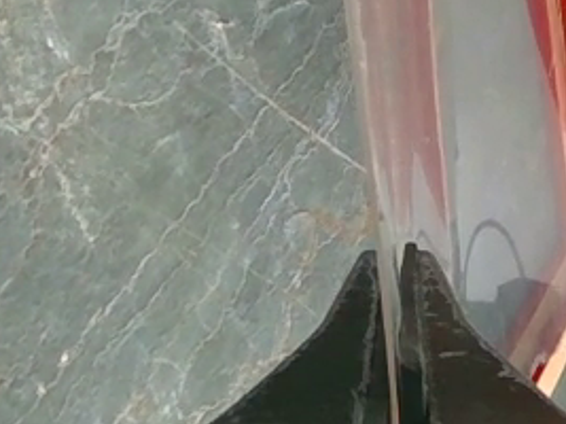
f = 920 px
* **the point at (478, 170) distance to camera (m):** 0.33
* **the point at (410, 283) / the point at (308, 187) distance (m):** 0.12
* **nearest to cam (the point at (410, 283)|the point at (306, 34)):** point at (410, 283)
